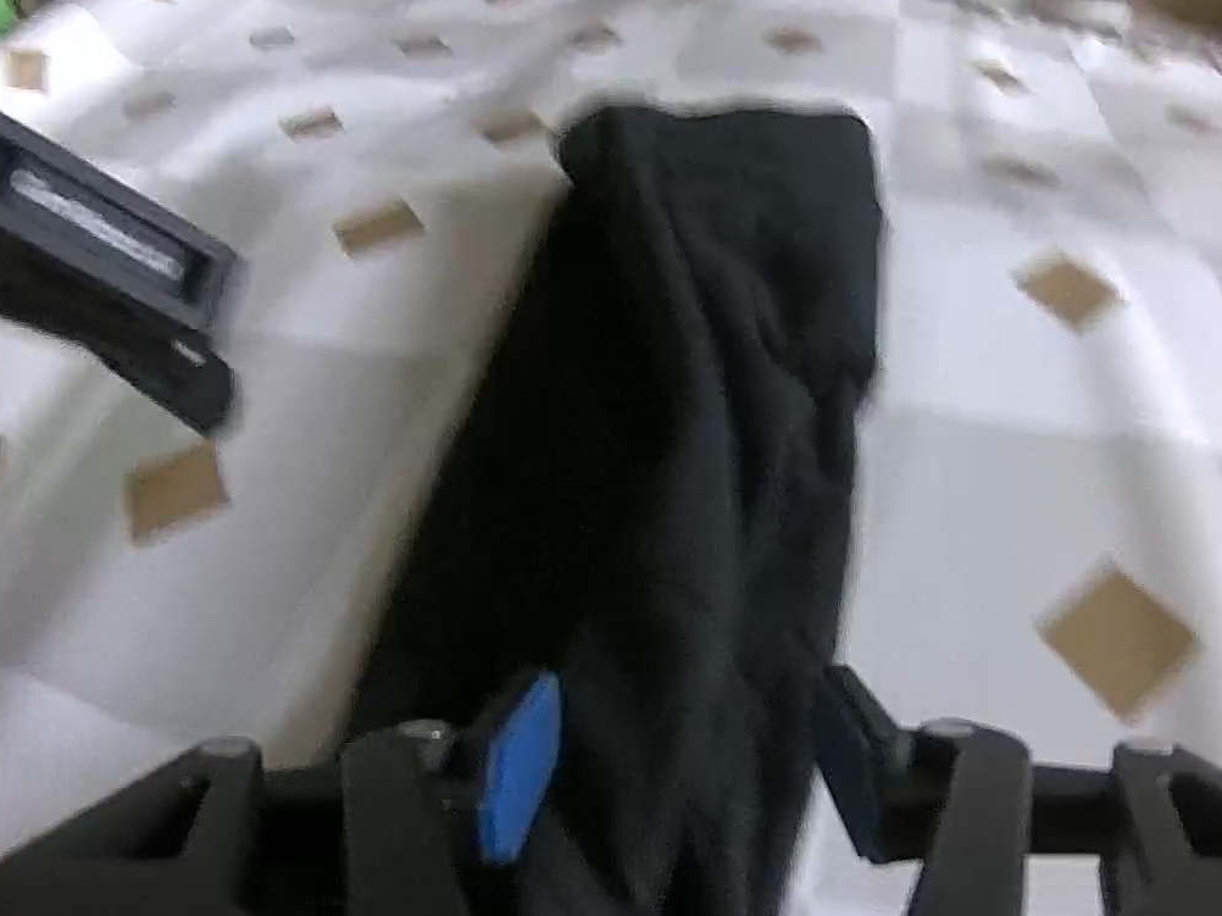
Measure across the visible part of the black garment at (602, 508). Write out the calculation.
Physical span ≈ 14.3 cm
Edges: (437, 478), (849, 555)
Span in the image = √((849 − 437)² + (555 − 478)²) = 419 px
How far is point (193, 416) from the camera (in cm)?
19.3
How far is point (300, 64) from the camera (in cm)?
69.9
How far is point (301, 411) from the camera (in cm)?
34.7
